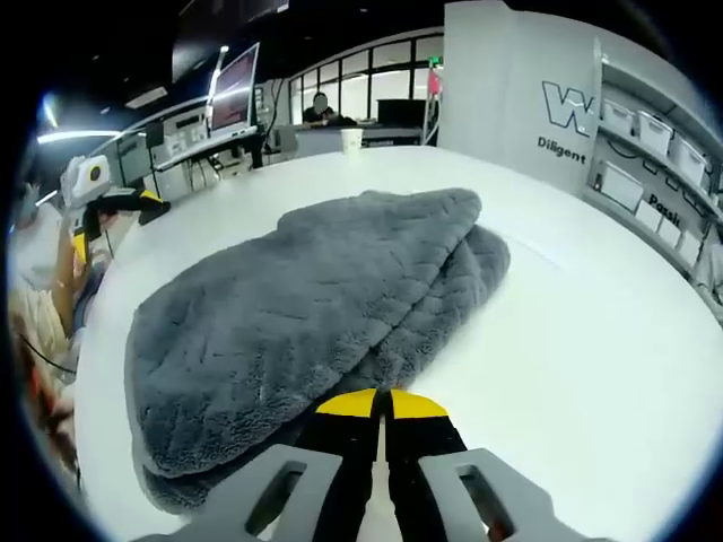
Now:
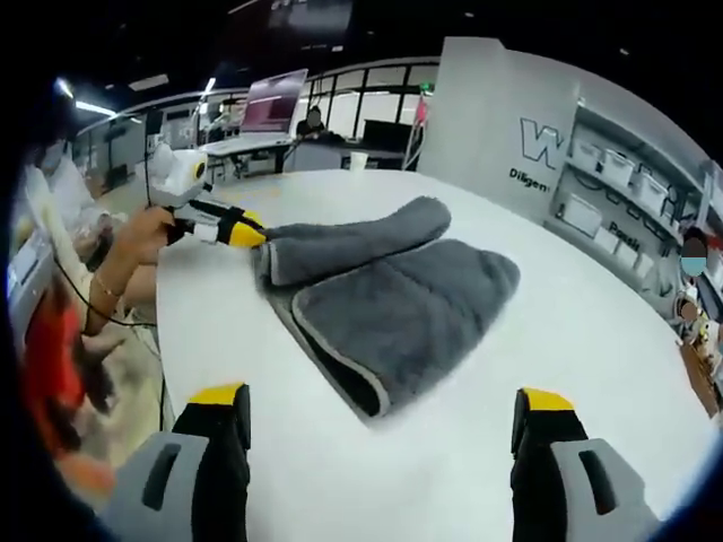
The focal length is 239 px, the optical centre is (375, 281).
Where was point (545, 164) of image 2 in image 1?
[574, 130]
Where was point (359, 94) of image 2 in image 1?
[368, 75]
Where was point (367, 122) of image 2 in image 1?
[380, 102]
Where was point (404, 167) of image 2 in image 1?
[424, 143]
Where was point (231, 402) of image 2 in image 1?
on the gripper
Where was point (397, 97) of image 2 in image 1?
[406, 73]
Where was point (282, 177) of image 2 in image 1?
[255, 173]
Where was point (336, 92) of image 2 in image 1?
[343, 76]
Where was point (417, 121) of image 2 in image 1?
[430, 95]
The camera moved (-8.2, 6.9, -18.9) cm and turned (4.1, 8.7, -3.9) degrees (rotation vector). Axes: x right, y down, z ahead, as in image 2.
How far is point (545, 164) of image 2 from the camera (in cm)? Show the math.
Match in image 1: (574, 130)
Lens distortion: too large to triangulate
Estimated depth ≈ 181.8 cm
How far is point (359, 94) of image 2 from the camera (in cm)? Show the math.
Match in image 1: (368, 75)
Lens distortion: too large to triangulate
Estimated depth ≈ 352.6 cm
